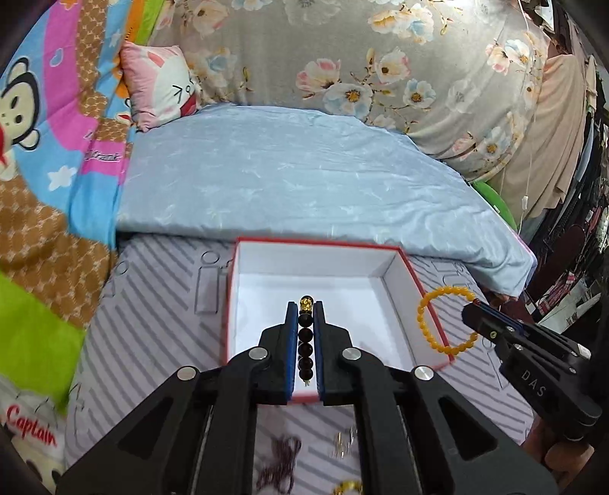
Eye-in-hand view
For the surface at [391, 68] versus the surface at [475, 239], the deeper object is the surface at [391, 68].
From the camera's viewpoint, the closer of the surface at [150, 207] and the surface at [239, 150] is the surface at [150, 207].
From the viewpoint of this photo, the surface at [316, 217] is 386mm away.
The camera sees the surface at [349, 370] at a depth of 68mm.
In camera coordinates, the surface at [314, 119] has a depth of 880mm.
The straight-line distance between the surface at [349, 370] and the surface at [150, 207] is 377mm.
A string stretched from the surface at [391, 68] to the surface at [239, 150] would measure 795mm.
